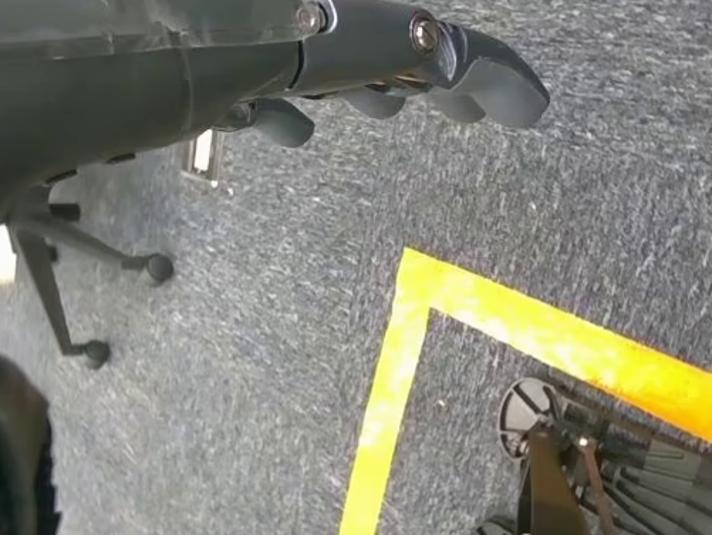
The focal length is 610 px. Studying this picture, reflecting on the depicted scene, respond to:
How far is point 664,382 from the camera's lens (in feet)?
1.949

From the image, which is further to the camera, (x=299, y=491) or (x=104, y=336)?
(x=104, y=336)

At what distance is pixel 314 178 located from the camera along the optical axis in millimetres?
933

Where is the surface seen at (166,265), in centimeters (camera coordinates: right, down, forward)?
(-37.8, -0.4, 124.5)

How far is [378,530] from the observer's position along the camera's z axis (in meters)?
0.901

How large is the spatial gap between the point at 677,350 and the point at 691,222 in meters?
0.126

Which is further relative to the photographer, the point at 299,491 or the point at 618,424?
the point at 299,491

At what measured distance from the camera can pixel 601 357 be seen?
63.8cm

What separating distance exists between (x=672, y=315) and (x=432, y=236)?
30.3 centimetres

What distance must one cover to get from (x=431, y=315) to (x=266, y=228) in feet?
1.172

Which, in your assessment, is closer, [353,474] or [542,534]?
[542,534]

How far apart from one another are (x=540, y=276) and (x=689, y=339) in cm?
16.6

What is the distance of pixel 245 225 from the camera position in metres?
1.061

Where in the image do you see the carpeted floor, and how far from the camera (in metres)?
(705, 175), 0.559 metres

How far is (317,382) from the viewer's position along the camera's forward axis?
967 millimetres

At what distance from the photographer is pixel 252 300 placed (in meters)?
1.064

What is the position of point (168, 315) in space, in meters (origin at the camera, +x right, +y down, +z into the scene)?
(-0.380, 0.097, 1.262)

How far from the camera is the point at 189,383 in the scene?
122.6 centimetres
